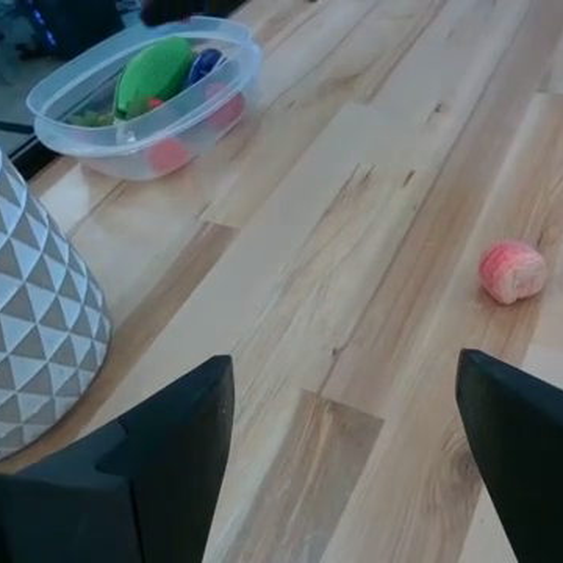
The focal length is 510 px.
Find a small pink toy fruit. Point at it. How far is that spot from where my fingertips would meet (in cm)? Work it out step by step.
Where the fingertips would meet: at (343, 375), depth: about 11.0 cm
Small pink toy fruit: at (512, 266), depth: about 22.3 cm
Forward = object depth - fingertip depth = 22.3 - 11.0 = 11.3 cm
Right of the fingertips: about 8.5 cm
Down from the fingertips: about -2.8 cm
Straight-line distance = sqrt(forward^2 + right^2 + down^2) = sqrt(11.3^2 + 8.5^2 + (-2.8)^2) = 14.4 cm
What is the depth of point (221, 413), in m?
0.092
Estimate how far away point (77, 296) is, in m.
0.248
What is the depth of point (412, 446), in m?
0.204
